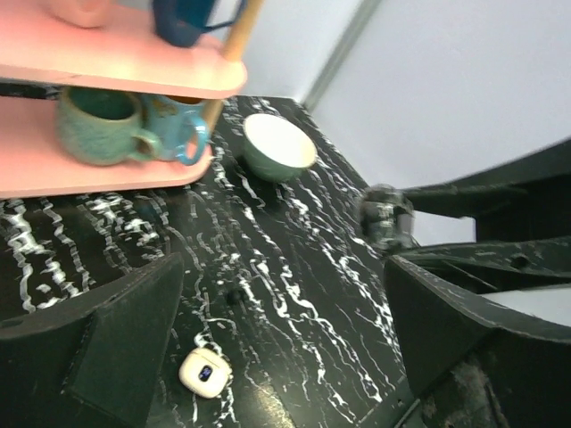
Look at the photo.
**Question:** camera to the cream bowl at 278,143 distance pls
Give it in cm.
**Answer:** 72.3 centimetres

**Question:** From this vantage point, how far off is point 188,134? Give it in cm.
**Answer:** 51.5 centimetres

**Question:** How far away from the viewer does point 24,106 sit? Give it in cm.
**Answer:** 49.8 centimetres

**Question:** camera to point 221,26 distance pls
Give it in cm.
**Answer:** 46.1 centimetres

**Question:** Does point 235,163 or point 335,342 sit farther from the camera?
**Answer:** point 235,163

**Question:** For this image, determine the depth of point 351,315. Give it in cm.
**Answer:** 57.5 centimetres

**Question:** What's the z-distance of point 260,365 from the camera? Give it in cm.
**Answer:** 44.8 centimetres

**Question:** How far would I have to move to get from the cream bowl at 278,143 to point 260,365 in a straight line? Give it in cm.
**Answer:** 44.2 centimetres

